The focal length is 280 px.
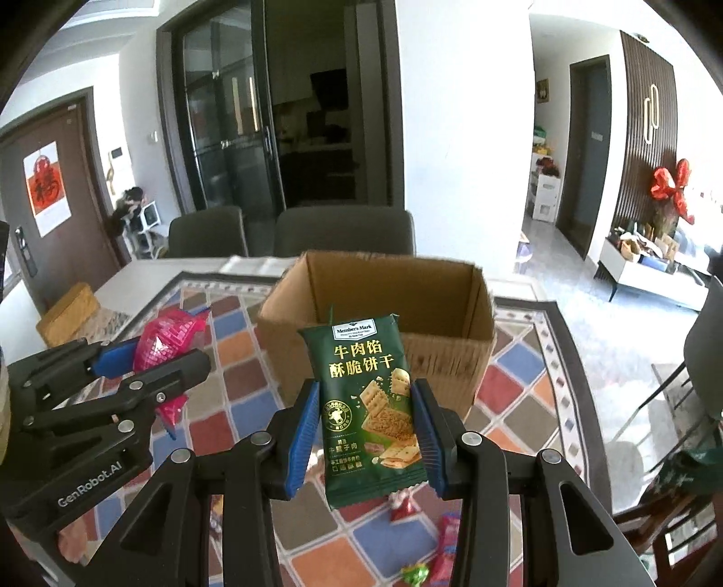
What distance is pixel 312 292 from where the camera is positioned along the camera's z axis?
406 millimetres

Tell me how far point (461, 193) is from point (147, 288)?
1312 mm

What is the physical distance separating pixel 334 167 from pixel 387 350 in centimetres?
335.0

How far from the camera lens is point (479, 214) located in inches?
47.52

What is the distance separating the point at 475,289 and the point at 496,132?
1.066 meters

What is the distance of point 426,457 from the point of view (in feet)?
0.273

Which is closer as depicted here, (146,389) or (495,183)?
(146,389)

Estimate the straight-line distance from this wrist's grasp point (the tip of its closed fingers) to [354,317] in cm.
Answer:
29.0

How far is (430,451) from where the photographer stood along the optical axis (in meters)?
0.079

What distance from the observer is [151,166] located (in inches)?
53.95

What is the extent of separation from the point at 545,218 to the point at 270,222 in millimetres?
3082

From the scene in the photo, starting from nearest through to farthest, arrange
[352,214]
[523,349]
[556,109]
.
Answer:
[523,349] → [352,214] → [556,109]

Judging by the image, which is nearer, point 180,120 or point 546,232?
point 180,120

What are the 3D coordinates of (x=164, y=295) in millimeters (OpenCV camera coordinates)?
(-541, -43, 609)

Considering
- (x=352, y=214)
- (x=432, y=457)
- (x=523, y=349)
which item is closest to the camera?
(x=432, y=457)

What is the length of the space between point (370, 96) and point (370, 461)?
1518 mm

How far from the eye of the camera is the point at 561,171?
235.4cm

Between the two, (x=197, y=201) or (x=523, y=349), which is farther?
(x=197, y=201)

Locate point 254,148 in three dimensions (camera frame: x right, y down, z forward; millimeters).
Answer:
(-653, -959, 1345)

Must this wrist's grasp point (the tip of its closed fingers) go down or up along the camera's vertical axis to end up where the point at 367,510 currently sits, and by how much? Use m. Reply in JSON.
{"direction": "down", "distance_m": 0.175}

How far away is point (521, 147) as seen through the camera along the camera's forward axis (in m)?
0.942

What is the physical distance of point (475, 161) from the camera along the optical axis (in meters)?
1.051

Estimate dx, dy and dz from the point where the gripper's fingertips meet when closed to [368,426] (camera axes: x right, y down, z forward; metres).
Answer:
(0.000, 0.010, -0.023)

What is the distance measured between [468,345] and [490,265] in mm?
1307

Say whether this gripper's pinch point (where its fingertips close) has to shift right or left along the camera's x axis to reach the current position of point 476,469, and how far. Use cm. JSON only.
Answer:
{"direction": "right", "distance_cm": 2.9}

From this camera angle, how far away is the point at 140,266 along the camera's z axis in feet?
2.630

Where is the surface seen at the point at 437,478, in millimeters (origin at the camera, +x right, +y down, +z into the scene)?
(21, 48, 67)
